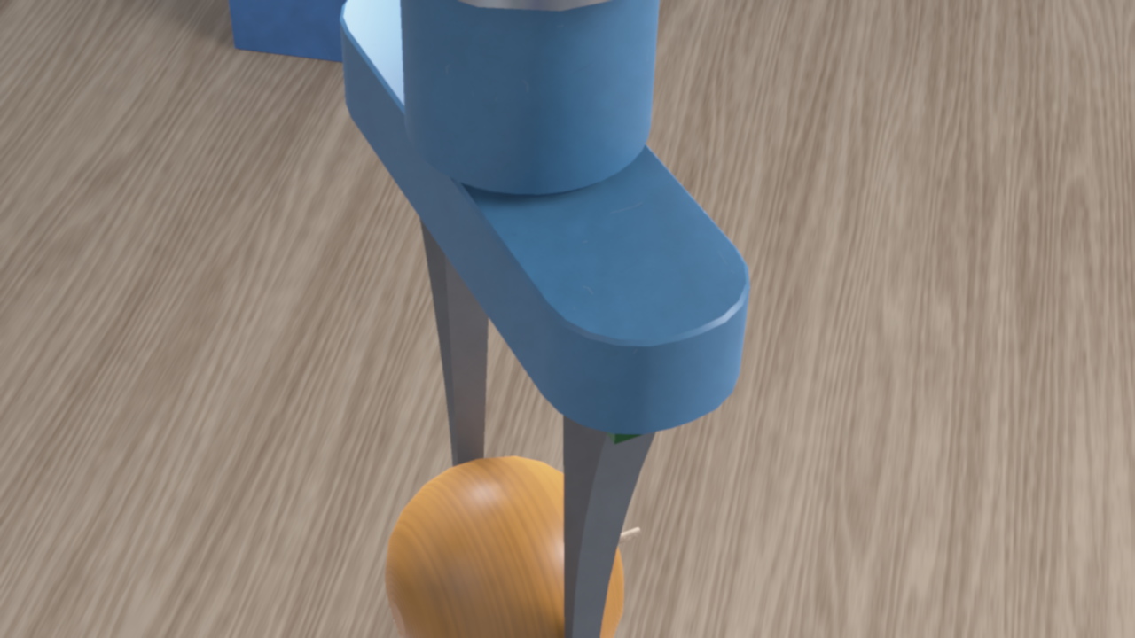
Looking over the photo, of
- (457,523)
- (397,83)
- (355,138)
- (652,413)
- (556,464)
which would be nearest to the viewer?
(652,413)

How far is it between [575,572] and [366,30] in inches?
5.27

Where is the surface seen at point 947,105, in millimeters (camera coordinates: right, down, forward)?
(436, -246, 2108)

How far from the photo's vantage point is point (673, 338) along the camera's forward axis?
0.342 m

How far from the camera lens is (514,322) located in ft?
1.201

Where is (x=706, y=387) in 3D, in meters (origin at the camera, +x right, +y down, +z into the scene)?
(0.027, 0.013, 0.355)

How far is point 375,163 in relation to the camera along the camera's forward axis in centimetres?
201.3

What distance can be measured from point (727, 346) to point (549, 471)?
13.3 centimetres

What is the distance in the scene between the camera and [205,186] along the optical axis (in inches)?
77.88

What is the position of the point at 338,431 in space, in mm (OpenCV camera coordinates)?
(-212, 105, 1698)

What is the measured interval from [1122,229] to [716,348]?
66.40 inches

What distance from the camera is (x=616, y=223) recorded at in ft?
1.201

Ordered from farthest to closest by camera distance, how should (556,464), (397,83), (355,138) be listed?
(355,138) → (556,464) → (397,83)

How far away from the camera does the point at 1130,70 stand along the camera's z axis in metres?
2.166

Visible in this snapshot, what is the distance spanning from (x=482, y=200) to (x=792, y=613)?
121.9 centimetres

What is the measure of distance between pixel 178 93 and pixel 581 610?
176.1 centimetres

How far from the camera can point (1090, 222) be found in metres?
1.945

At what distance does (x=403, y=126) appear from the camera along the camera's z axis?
0.396 meters

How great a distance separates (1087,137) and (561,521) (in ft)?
5.657

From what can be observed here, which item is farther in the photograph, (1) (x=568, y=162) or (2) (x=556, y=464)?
(2) (x=556, y=464)

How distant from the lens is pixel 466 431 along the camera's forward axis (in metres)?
0.490

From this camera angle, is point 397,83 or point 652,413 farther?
point 397,83

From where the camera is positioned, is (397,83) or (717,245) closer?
(717,245)
